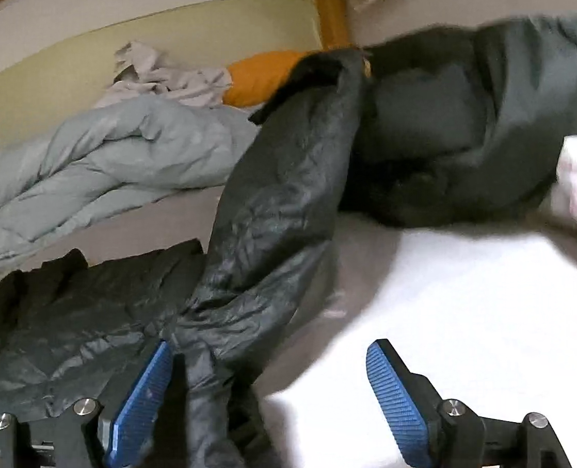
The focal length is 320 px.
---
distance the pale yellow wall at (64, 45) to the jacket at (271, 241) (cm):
109.5
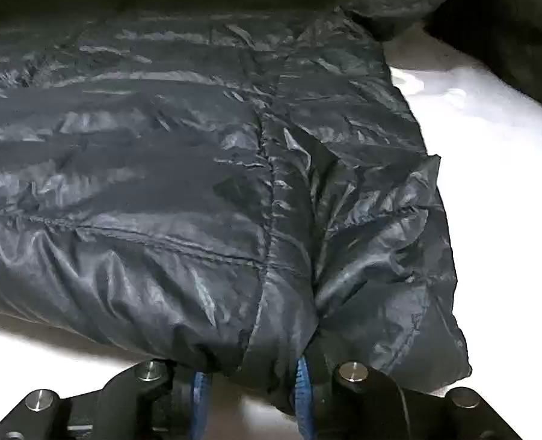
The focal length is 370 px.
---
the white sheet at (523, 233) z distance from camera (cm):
18.8
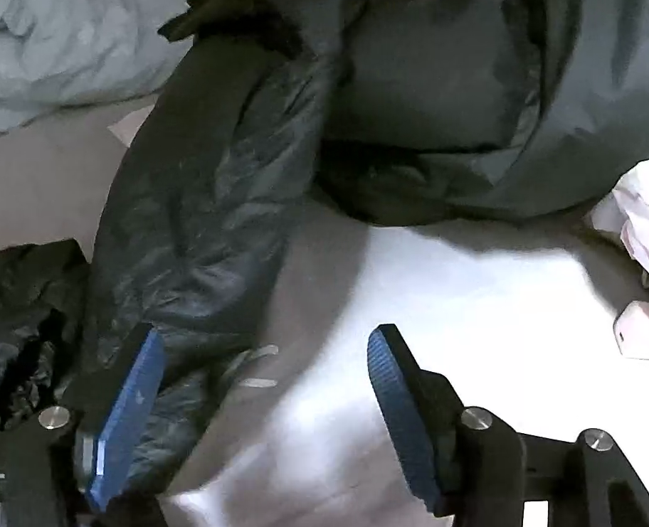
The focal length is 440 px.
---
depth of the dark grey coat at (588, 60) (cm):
19.3
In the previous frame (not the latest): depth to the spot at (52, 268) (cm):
11.3
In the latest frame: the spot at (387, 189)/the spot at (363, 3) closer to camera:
spot at (363, 3)
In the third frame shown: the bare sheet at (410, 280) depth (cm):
30.6
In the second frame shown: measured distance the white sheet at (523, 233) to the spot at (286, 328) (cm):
17.0
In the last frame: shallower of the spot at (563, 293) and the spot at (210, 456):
spot at (210, 456)
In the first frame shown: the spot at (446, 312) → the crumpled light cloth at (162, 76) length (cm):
85.3
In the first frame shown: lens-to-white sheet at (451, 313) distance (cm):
21.1
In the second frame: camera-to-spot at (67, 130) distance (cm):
17.7
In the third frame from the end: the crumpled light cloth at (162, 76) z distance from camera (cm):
74.1
